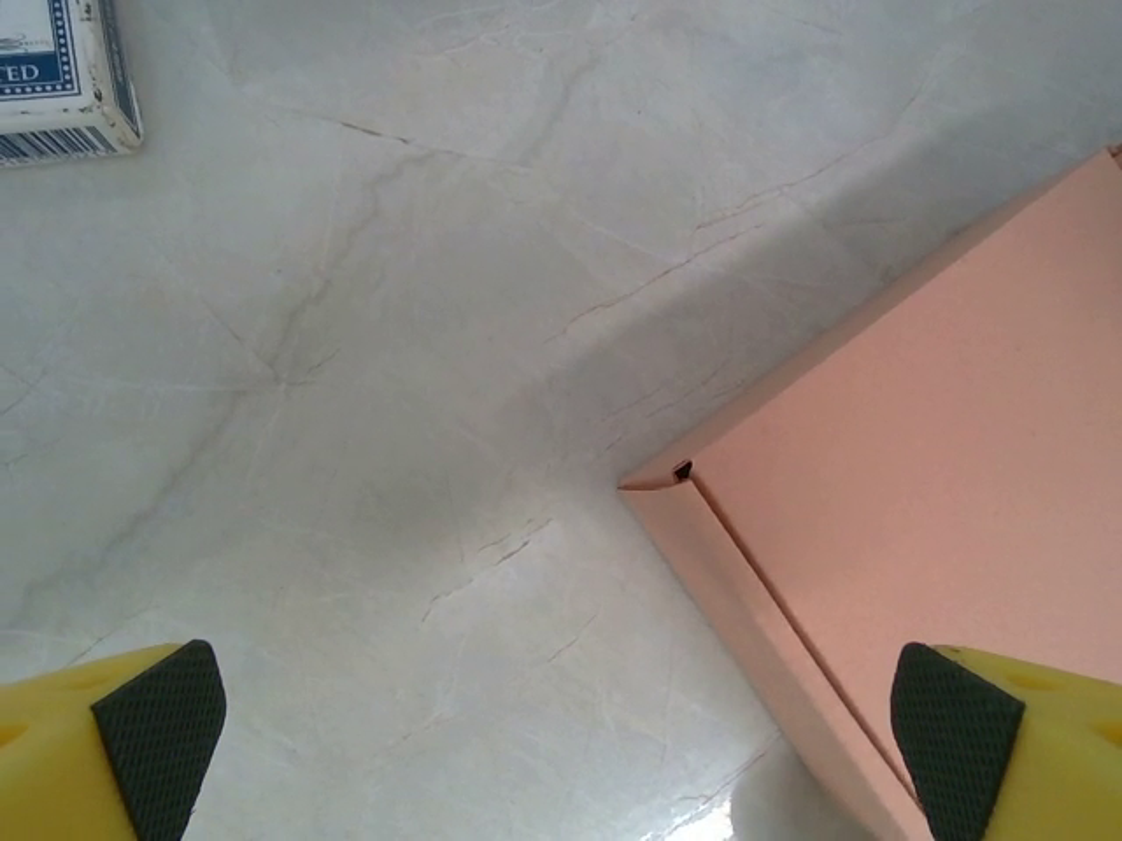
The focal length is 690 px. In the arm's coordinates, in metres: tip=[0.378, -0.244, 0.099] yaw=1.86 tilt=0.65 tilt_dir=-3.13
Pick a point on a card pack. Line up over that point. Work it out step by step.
Card pack: pixel (62, 79)
Going straight down, the gripper lands at: (489, 620)
Error right in the picture ≈ -0.095 m
Error up in the picture ≈ 0.118 m
Picture right, in the arm's axes = (cos(yaw), sin(yaw)) = (cos(1.86), sin(1.86)) = (-0.285, 0.958)
Picture up, in the arm's axes = (-sin(yaw), cos(yaw)) = (-0.958, -0.285)
Move = error right · picture right + error up · picture up = -0.095 · (-0.285, 0.958) + 0.118 · (-0.958, -0.285) = (-0.086, -0.125) m
New position = tip + move = (0.378, -0.244) + (-0.086, -0.125) = (0.292, -0.369) m
Distance to move = √((-0.086)² + (-0.125)²) = 0.152 m
Lined up before moving (within 0.02 m)? 0.152 ≥ 0.02, so no
